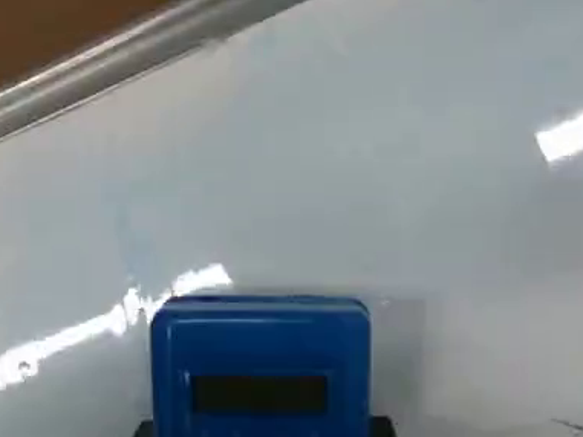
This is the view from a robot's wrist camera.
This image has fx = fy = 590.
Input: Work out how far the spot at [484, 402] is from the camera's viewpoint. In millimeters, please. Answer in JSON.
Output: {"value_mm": 154}
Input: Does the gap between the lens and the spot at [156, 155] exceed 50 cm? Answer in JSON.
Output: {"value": false}
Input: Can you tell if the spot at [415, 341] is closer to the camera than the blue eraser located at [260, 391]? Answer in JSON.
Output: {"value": false}
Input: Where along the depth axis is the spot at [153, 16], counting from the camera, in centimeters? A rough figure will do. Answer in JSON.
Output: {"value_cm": 18}
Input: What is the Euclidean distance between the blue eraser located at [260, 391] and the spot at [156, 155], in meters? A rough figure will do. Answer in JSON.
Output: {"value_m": 0.09}
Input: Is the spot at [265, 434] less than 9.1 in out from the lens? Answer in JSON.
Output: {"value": true}
